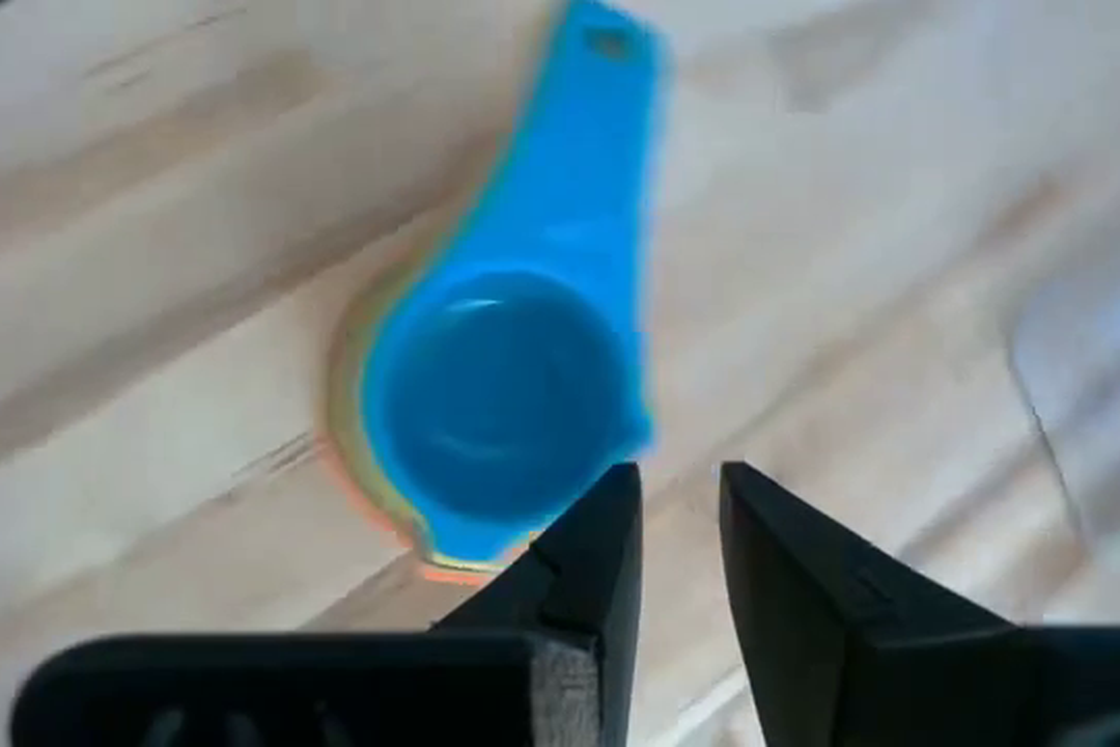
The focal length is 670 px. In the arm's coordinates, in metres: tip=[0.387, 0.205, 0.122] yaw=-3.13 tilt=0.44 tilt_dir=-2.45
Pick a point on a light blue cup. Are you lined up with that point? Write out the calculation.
Light blue cup: at (502, 416)
Going straight down, the gripper lands at: (581, 429)
Offset right in the picture ≈ -0.019 m
Offset up in the picture ≈ 0.004 m
Picture right, in the arm's axes = (cos(yaw), sin(yaw)) = (cos(-3.13), sin(-3.13)) = (-1.000, -0.012)
Picture up, in the arm's axes = (-sin(yaw), cos(yaw)) = (0.012, -1.000)
Move = offset right · picture right + offset up · picture up = -0.019 · (-1.000, -0.012) + 0.004 · (0.012, -1.000) = (0.019, -0.004) m
Goal = tip + move = (0.387, 0.205) + (0.019, -0.004) = (0.406, 0.201) m
Length of the move = √(0.019² + (-0.004)²) = 0.019 m
Lined up (within 0.02 m)? 0.019 < 0.02, so yes
